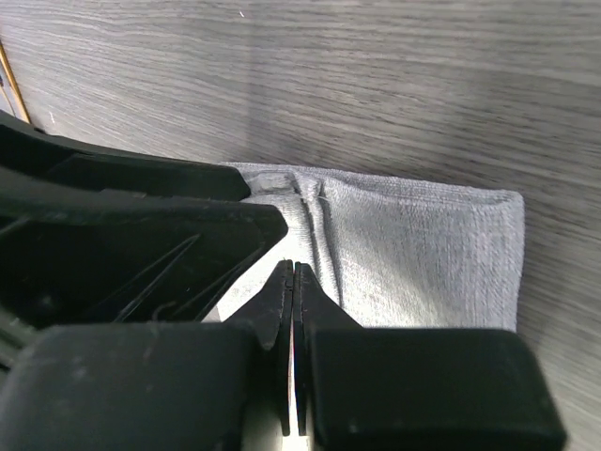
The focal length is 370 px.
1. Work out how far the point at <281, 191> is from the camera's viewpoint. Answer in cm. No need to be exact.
16 cm
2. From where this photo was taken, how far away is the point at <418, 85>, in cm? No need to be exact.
12 cm
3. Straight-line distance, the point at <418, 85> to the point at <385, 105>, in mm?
14 mm
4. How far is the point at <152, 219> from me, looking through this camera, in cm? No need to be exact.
11 cm
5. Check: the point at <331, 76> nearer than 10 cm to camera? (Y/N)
N
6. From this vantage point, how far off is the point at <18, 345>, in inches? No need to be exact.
4 in
